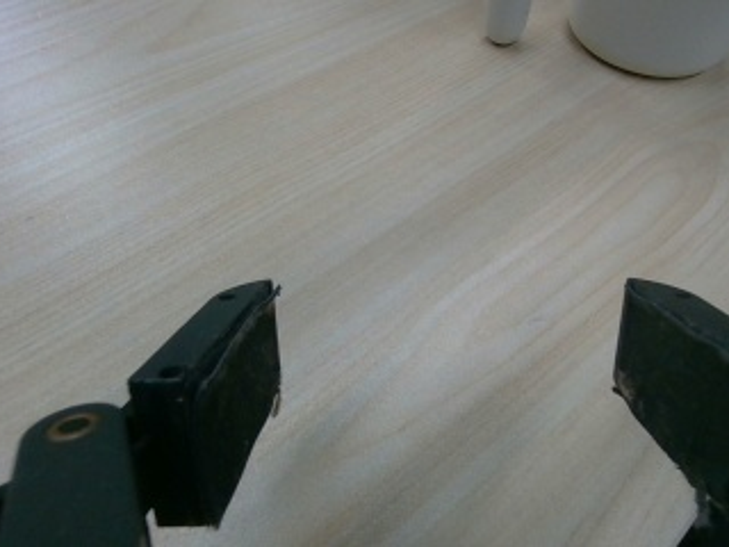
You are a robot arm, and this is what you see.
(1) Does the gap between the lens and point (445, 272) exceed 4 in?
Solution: yep
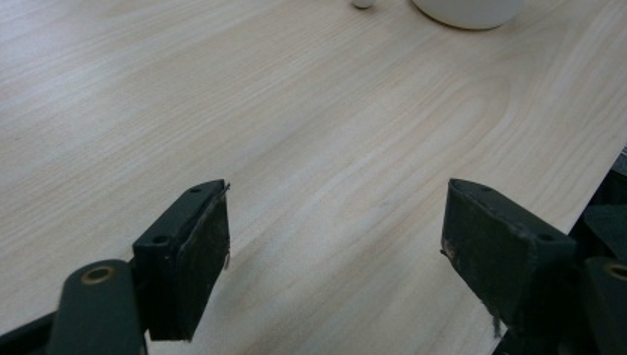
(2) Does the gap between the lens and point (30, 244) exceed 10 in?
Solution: nope
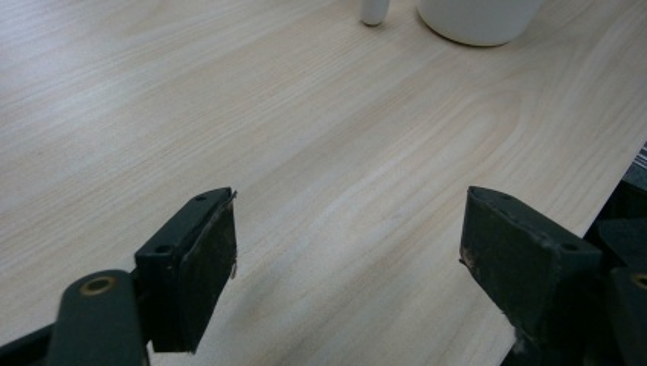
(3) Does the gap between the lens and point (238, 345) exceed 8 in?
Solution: nope
